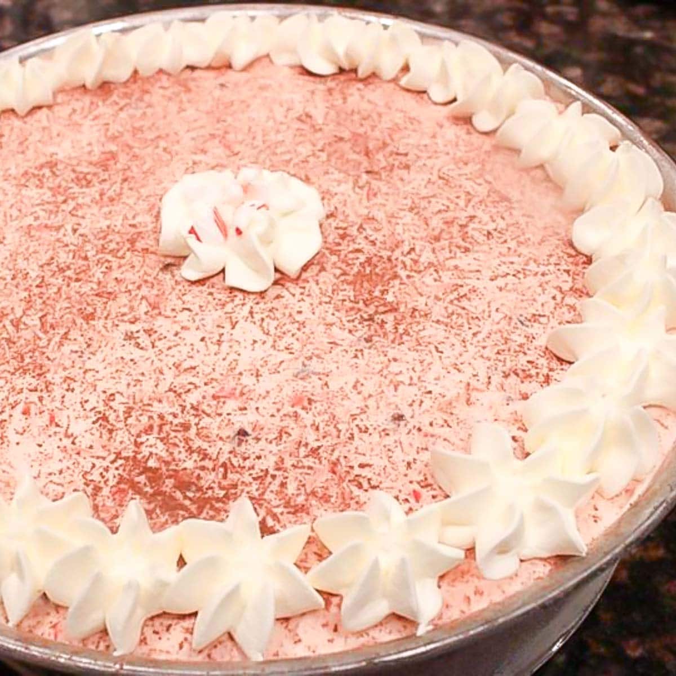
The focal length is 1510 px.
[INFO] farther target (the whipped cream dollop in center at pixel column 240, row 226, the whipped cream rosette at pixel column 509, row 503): the whipped cream dollop in center
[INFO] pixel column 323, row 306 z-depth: 16 in
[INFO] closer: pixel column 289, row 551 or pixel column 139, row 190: pixel column 289, row 551
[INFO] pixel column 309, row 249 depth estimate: 17 in
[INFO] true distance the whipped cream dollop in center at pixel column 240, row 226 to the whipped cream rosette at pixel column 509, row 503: 5 in
